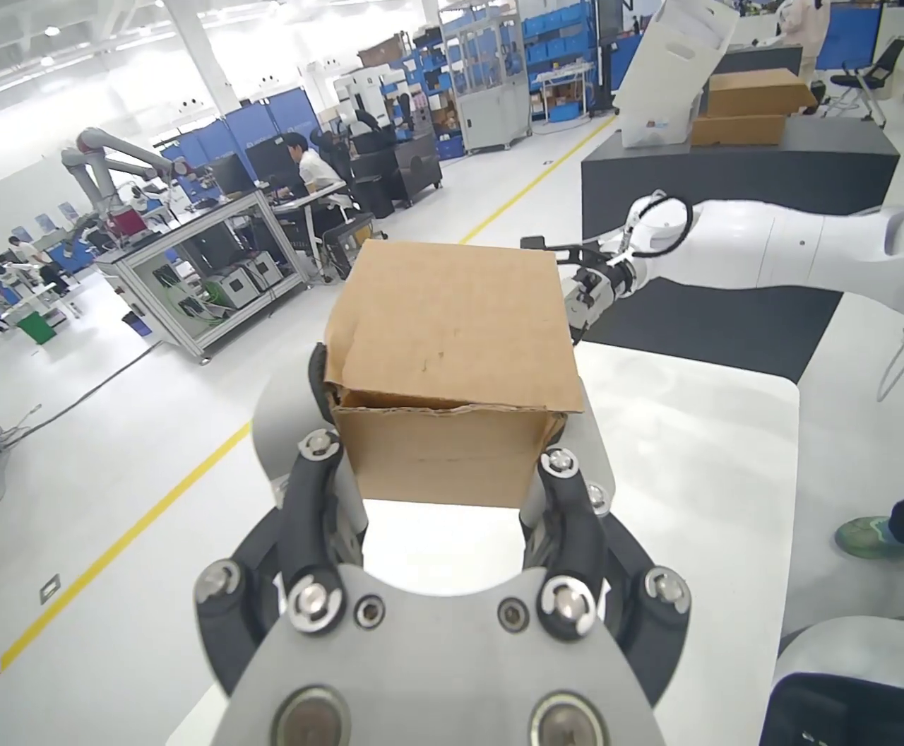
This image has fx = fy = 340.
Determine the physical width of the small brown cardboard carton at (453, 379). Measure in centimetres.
7.4 centimetres.
